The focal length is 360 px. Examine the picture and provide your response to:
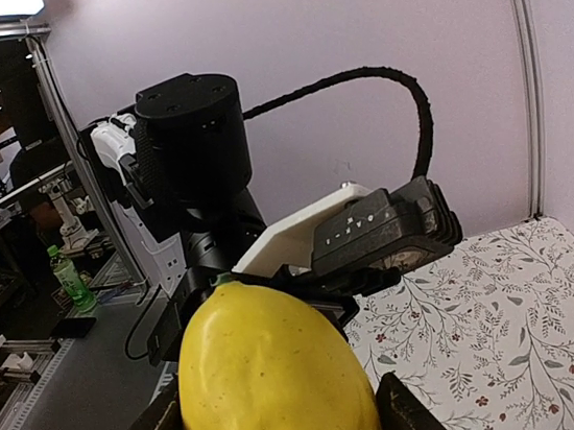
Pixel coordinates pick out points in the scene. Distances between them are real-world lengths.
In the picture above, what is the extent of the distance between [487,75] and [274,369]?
2.463 feet

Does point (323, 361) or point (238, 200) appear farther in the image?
point (238, 200)

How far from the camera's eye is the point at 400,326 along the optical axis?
22.41 inches

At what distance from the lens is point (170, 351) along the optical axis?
0.474 ft

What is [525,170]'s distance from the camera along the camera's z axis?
693 mm

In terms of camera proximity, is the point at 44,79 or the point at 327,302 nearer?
the point at 327,302

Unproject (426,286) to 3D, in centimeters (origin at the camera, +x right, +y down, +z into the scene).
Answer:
(26.4, 13.6, 63.2)

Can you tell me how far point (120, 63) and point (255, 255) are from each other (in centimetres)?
69.2

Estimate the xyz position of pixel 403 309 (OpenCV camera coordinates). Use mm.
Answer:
(209, 169, 601)

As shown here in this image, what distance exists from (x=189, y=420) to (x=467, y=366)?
0.506 meters

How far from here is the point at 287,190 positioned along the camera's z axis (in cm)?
76.5

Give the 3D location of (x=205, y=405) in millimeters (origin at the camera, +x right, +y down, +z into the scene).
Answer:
(-19, 44, 73)

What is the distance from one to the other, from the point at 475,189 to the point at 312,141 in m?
0.384

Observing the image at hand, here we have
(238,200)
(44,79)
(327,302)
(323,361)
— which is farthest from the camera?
(44,79)

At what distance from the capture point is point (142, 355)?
2.165 ft

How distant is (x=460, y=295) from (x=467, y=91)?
40.4 cm

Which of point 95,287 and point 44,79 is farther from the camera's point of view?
point 95,287

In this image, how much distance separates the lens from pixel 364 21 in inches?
23.28

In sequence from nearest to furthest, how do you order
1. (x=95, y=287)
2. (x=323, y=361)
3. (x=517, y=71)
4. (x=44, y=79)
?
(x=323, y=361)
(x=517, y=71)
(x=44, y=79)
(x=95, y=287)

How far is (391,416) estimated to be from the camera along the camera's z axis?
0.256 ft

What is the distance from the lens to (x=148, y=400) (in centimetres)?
55.8

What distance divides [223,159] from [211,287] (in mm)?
72

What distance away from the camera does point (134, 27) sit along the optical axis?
61.5cm
